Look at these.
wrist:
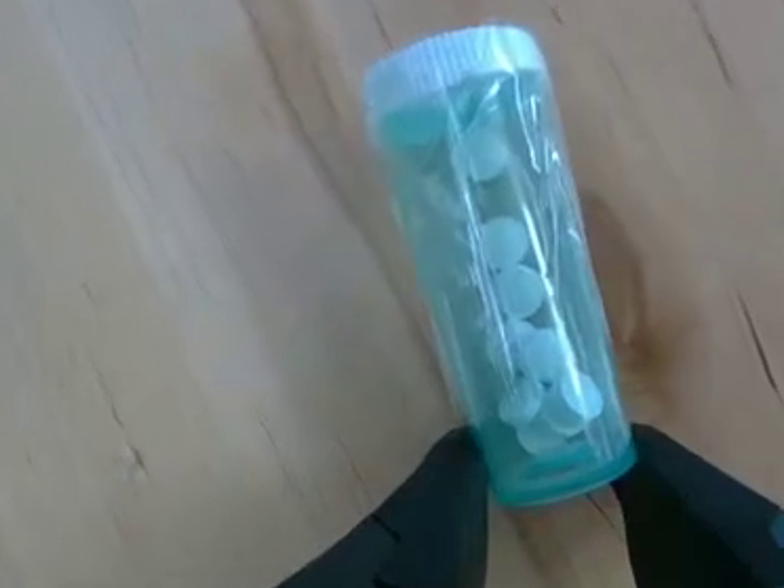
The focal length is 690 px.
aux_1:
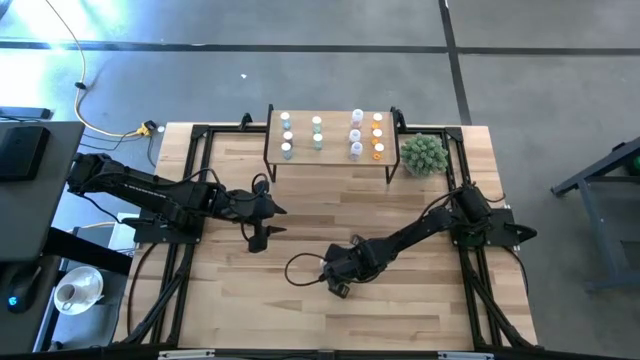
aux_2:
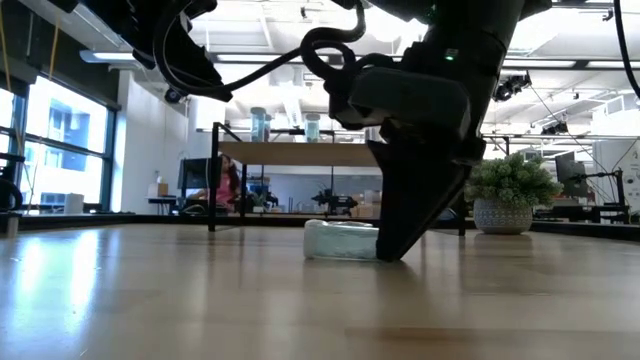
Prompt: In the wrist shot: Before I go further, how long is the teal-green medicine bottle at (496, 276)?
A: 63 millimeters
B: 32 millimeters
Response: A

